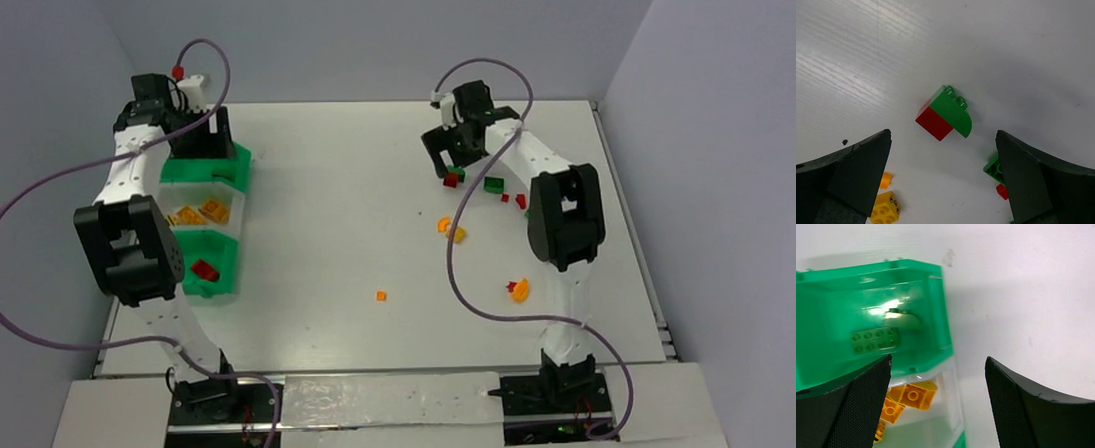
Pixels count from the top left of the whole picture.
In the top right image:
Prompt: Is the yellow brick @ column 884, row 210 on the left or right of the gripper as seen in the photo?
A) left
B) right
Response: A

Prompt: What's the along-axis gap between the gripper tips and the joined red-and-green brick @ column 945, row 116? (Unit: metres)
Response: 0.022 metres.

